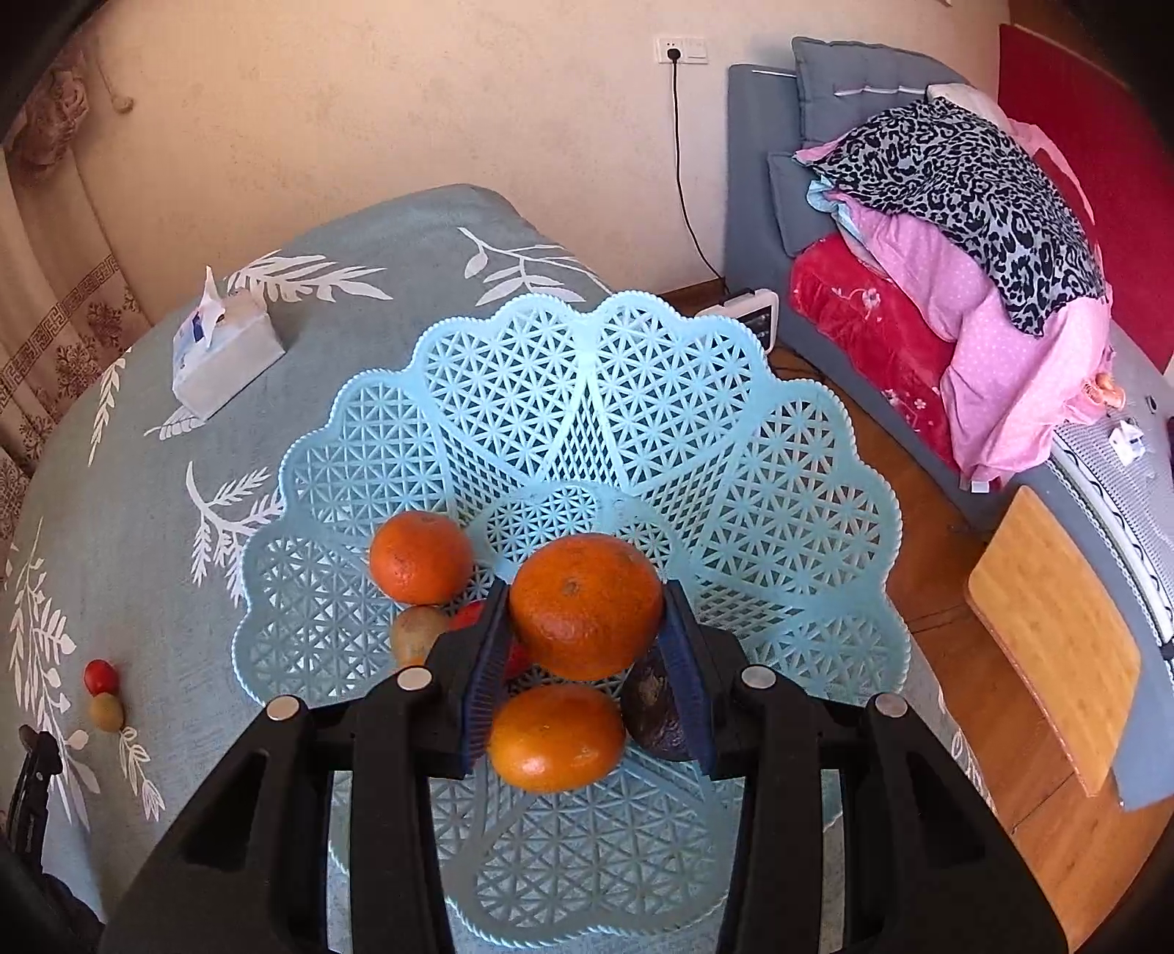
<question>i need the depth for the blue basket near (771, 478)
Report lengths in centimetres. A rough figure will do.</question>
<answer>15</answer>
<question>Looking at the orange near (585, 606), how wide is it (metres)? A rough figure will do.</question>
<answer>0.04</answer>
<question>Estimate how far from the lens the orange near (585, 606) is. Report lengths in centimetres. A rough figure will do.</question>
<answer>10</answer>
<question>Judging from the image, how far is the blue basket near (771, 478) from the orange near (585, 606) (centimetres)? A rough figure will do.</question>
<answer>9</answer>
